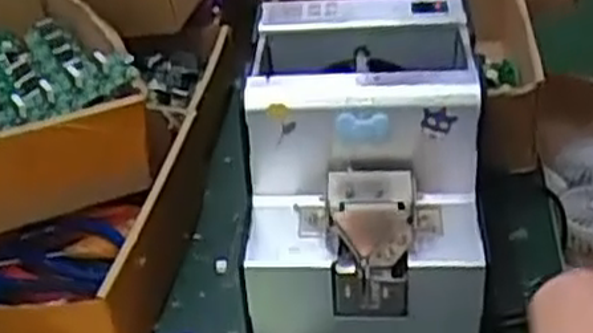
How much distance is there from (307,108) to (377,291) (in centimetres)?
10.1

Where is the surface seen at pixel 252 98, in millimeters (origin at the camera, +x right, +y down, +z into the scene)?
(-23, -36, 491)

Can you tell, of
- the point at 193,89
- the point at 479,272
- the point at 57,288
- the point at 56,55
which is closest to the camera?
the point at 479,272

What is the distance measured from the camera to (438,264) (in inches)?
18.54

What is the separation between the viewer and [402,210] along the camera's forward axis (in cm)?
48.1

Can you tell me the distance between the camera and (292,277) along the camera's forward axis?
1.576 ft

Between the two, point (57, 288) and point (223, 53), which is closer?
point (57, 288)

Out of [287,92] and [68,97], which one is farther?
[68,97]

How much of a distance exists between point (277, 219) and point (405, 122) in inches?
3.38

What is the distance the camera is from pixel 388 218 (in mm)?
478

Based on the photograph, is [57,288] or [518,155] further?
[518,155]

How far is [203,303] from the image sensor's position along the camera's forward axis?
572 millimetres

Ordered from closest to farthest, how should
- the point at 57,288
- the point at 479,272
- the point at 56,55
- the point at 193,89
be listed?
1. the point at 479,272
2. the point at 57,288
3. the point at 56,55
4. the point at 193,89

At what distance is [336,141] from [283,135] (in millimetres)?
28

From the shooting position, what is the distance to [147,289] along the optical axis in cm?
60.9

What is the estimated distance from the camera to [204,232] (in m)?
0.628

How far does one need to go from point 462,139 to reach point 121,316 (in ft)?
0.809

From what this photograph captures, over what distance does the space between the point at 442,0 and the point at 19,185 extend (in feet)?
0.894

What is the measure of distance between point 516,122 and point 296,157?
20.1 centimetres

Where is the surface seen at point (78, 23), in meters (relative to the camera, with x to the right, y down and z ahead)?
(-0.151, -0.100, 0.640)

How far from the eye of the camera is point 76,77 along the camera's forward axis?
559 mm

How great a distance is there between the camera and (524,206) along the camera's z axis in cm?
64.3

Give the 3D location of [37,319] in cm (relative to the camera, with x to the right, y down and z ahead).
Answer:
(-13.7, 8.1, 48.5)
